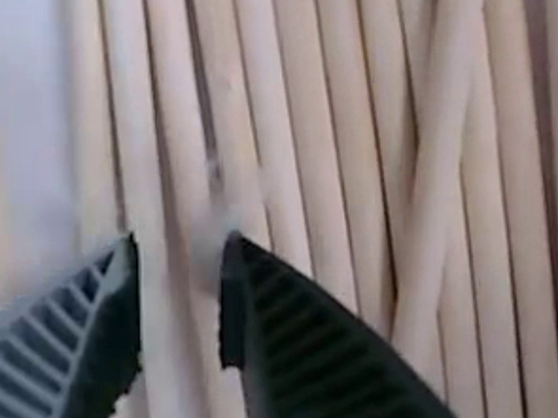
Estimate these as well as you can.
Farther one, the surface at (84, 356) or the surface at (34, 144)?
the surface at (34, 144)
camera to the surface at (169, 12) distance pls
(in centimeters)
12.5 centimeters
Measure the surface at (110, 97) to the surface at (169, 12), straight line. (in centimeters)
1.7 centimeters
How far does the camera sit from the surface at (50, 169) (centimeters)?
13.3 centimeters
